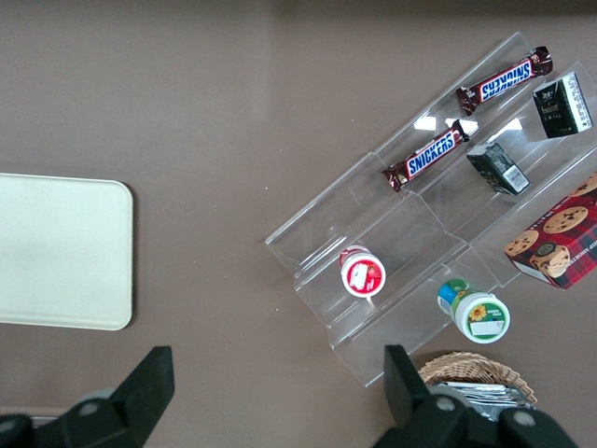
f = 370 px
### Quick one: the spot at pixel (303, 182) or the spot at pixel (522, 254), which is farther out from the camera?
I think the spot at pixel (303, 182).

### The spot at pixel (215, 283) is how far from the spot at pixel (396, 170)?
That's roughly 34.8 cm.

### Which has the lower depth value, the spot at pixel (187, 339) or the spot at pixel (396, 170)?
Closer: the spot at pixel (396, 170)

